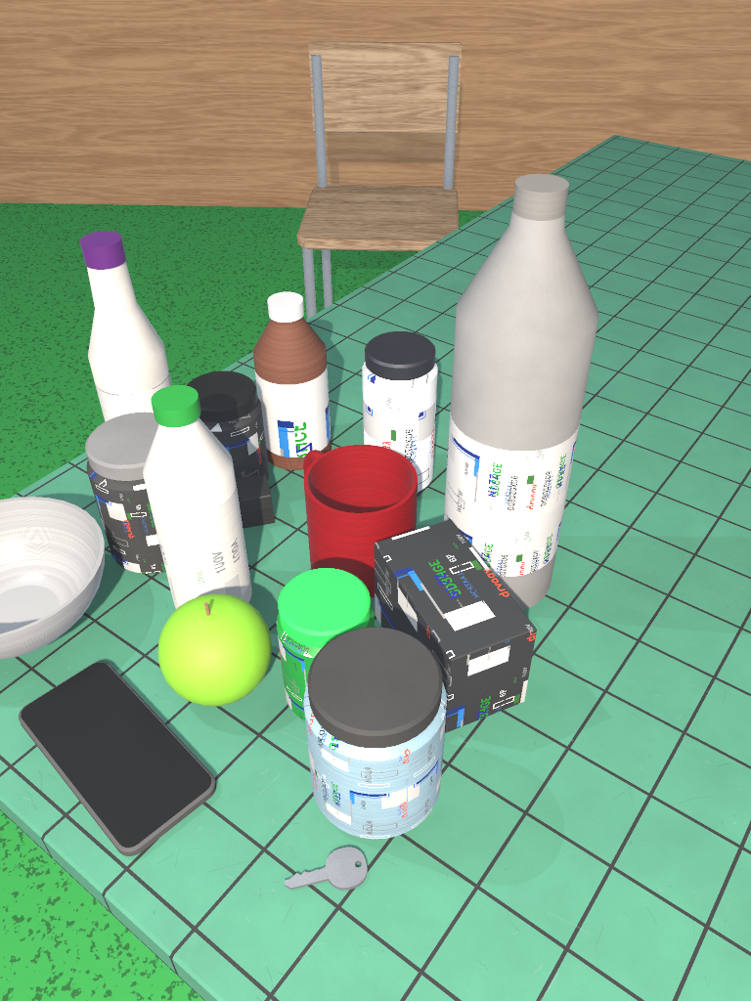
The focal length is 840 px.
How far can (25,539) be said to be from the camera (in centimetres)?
67.0

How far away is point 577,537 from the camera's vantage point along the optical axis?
0.704 m

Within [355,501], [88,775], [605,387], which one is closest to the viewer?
[88,775]

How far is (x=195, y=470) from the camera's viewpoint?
0.549 metres

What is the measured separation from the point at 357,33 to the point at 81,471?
297.7cm

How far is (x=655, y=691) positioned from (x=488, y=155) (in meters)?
3.259

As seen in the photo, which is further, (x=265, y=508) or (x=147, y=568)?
(x=265, y=508)

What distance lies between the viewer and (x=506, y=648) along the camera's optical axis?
527mm

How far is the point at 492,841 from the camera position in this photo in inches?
19.74

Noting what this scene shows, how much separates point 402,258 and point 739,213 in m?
2.098

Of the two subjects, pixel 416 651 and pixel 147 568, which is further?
pixel 147 568

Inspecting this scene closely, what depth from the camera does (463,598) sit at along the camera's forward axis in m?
0.548

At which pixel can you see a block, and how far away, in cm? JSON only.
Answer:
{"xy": [254, 500], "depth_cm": 69.9}

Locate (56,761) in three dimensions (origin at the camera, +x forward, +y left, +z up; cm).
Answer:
(53.6, 20.4, -16.7)

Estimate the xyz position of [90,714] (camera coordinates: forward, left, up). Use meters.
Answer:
(0.563, 0.192, -0.144)

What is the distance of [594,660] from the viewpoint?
1.984 ft

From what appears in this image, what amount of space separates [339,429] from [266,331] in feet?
0.484

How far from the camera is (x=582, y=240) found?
3.825 ft
